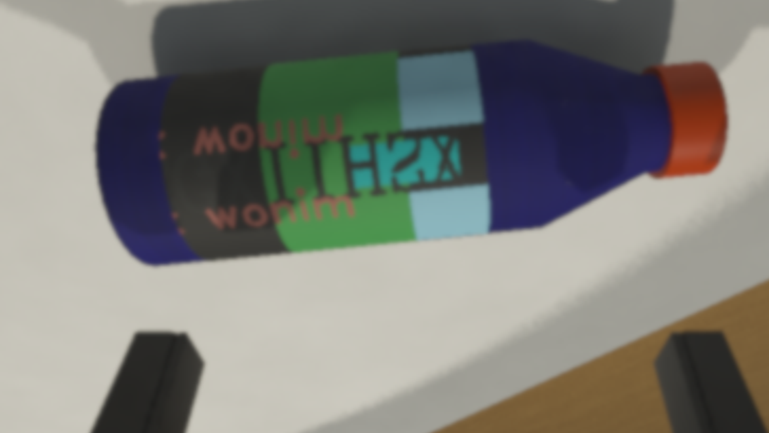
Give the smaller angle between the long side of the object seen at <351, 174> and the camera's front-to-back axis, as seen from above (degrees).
83°
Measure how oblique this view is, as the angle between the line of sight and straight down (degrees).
49°
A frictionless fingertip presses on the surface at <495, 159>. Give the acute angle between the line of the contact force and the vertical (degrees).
32°
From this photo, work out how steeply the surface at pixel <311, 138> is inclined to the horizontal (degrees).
52°
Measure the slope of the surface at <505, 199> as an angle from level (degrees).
7°
